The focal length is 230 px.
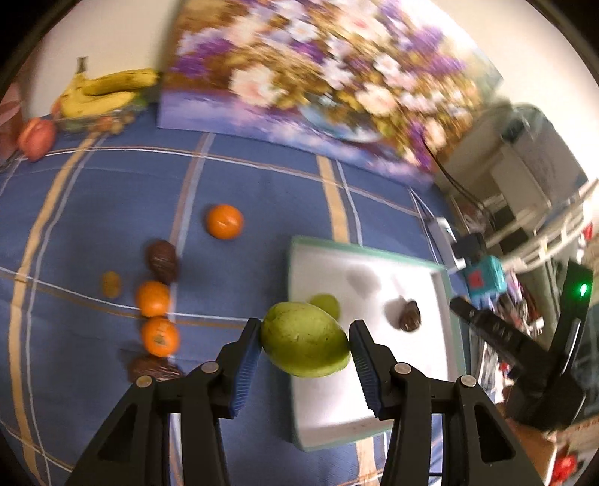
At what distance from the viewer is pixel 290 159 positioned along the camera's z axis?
1.155ft

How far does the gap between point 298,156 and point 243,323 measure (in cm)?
28.8

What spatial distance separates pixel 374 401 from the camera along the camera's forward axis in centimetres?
6.8

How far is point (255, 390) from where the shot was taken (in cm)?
19.6

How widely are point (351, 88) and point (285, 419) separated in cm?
46.1

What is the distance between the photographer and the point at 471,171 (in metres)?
0.513

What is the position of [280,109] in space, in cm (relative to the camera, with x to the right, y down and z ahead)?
(-3.6, -24.5, 30.7)

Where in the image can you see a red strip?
[565,467]

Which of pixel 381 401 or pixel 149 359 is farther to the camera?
pixel 149 359

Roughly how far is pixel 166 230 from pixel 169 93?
23.2cm

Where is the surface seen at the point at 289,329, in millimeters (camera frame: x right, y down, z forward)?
(-6, 30, 101)

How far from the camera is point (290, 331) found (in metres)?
0.101

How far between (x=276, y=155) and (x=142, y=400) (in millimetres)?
368

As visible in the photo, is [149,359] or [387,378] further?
[149,359]

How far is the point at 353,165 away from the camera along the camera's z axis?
415 mm

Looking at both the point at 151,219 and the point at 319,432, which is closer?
the point at 319,432

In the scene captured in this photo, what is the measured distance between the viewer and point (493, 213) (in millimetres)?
683

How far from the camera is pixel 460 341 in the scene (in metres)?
0.300
